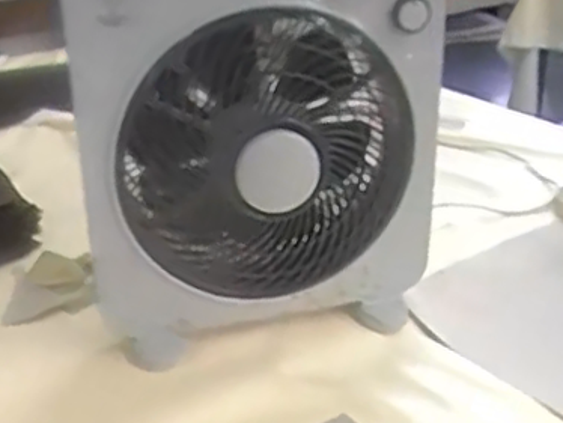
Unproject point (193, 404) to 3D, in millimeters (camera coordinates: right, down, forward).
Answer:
(-77, 168, 771)

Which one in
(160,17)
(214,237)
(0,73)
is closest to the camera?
(160,17)

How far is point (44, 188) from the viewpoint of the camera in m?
1.387

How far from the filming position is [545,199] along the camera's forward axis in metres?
1.059

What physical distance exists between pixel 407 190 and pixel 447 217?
227 mm

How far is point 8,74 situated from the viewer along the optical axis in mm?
1539

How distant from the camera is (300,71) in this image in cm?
74.0

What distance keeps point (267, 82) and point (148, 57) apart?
4.07 inches

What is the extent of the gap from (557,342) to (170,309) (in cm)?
42.9

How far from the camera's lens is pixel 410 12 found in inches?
30.14

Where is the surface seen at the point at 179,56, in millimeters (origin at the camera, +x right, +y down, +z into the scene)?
(-85, -130, 745)

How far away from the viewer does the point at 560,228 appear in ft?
3.299

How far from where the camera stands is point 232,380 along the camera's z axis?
798mm

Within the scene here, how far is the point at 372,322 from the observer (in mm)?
874

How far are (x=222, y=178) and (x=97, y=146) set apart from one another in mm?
110

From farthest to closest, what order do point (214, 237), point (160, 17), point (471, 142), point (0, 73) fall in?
point (0, 73) > point (471, 142) > point (214, 237) > point (160, 17)

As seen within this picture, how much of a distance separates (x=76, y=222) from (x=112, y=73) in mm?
682

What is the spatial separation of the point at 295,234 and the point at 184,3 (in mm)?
238

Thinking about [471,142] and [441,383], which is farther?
[471,142]

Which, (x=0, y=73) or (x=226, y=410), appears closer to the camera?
(x=226, y=410)

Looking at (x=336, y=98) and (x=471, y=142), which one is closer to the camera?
(x=336, y=98)

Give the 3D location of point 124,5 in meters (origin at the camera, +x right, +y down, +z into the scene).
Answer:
(-0.128, -0.167, 0.720)

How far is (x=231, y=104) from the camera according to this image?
2.439 feet
